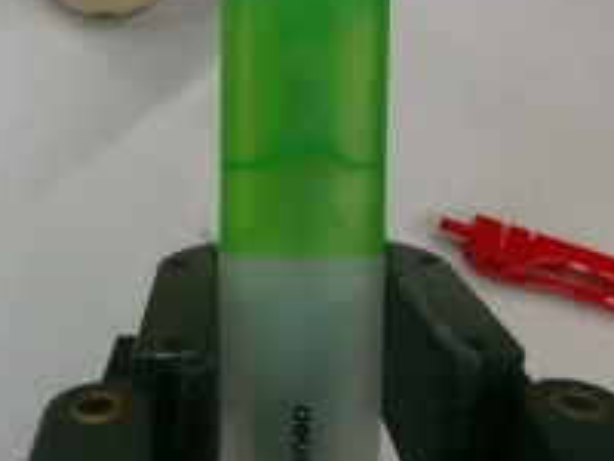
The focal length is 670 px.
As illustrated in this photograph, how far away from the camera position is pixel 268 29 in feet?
0.270

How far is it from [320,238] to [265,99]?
0.018 m

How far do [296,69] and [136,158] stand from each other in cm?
13.6

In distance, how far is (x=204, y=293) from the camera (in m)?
0.083

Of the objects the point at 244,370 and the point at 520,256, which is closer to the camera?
the point at 244,370

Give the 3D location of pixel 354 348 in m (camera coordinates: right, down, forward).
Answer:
(0.006, 0.015, 0.087)

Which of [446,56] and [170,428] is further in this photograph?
[446,56]

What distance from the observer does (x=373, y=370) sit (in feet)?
0.293

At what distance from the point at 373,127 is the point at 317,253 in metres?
0.017

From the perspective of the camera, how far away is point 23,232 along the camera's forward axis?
7.57 inches

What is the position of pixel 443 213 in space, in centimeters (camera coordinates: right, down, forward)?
(4.1, -0.5, 20.8)

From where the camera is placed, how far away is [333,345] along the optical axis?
86 mm

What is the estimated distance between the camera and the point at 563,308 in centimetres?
19.7

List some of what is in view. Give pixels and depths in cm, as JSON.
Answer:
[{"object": "highlighter", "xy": [299, 284], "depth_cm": 8.4}]

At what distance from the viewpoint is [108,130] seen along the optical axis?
212mm

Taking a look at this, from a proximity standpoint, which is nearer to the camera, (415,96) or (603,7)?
(415,96)

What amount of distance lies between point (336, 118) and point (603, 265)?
0.138 metres

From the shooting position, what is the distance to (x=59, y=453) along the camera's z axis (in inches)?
2.30
